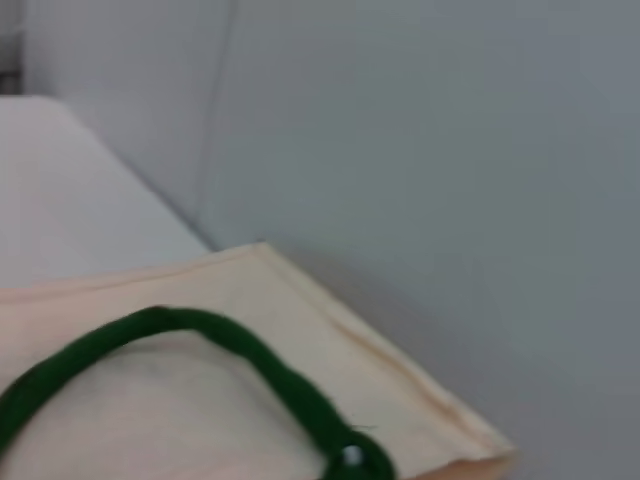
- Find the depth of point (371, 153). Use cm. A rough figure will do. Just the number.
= 35
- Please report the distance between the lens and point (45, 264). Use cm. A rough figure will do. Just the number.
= 41
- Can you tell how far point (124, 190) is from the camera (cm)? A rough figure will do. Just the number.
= 52
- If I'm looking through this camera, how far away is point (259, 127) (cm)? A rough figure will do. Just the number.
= 42
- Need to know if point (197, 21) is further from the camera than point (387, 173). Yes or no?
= yes
